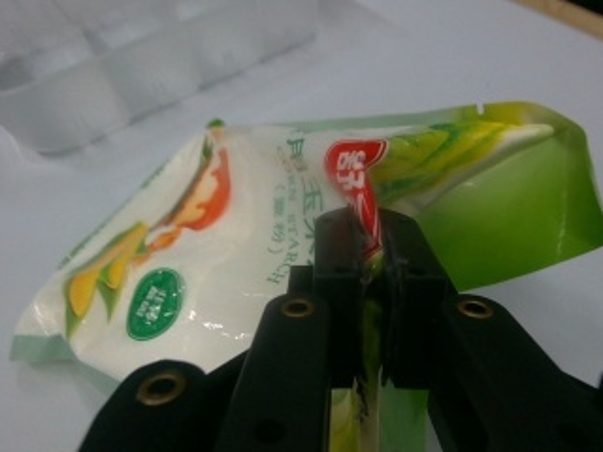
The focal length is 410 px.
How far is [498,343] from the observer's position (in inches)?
2.40

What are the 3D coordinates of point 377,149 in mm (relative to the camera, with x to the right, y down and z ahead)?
(20, -20, 107)

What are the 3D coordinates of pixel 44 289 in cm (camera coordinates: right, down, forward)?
(-10.5, 2.6, 17.1)

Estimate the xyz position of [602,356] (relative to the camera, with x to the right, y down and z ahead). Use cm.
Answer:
(12.6, 5.5, 16.4)

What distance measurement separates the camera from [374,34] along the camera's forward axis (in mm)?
308

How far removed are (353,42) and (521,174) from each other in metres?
0.240

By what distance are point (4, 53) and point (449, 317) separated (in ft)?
1.205

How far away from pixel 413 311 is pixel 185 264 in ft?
0.297

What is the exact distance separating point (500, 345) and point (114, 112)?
0.248 meters

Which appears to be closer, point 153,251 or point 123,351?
point 123,351

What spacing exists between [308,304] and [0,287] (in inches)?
7.64

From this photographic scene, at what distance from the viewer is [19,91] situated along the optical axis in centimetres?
20.5

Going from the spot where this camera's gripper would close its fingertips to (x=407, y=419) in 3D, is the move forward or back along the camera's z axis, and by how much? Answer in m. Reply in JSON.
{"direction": "back", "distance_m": 0.031}

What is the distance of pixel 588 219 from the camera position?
0.101m

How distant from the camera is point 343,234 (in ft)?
0.304

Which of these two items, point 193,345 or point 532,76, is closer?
point 193,345

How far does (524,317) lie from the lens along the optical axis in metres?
0.177

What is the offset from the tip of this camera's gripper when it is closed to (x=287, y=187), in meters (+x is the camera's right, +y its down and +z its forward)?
(-0.019, -0.022, 0.032)

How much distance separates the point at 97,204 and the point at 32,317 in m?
0.075

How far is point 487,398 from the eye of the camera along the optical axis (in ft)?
0.173

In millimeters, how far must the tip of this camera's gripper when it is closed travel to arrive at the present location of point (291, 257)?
26

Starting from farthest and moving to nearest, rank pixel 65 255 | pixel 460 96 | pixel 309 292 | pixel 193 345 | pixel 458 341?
pixel 460 96, pixel 65 255, pixel 193 345, pixel 309 292, pixel 458 341

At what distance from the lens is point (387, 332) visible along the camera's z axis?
0.263ft

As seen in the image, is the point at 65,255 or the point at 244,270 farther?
the point at 65,255

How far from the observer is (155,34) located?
0.739ft

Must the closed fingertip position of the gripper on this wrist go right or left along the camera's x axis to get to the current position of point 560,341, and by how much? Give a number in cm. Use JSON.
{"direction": "right", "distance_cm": 9.7}

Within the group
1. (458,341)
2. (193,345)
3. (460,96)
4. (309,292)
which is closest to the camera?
(458,341)
